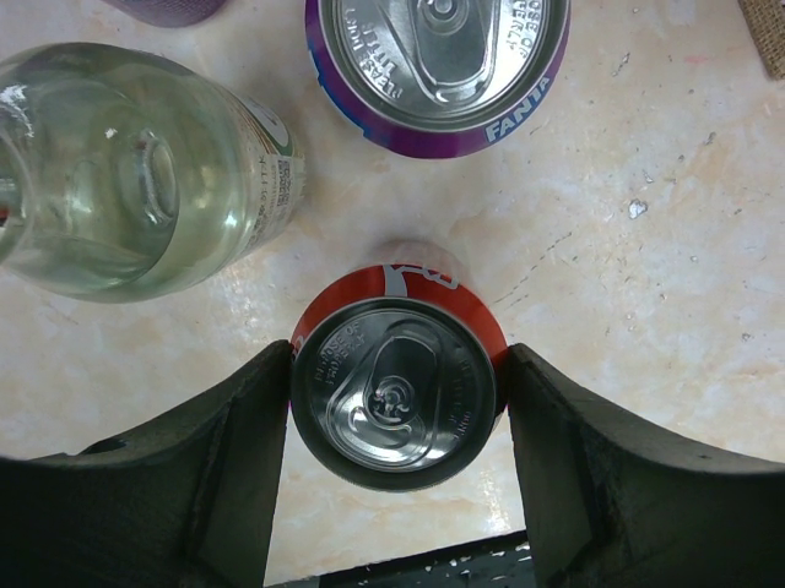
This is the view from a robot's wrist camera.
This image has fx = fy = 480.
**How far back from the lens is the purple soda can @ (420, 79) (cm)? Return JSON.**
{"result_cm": 10.8}

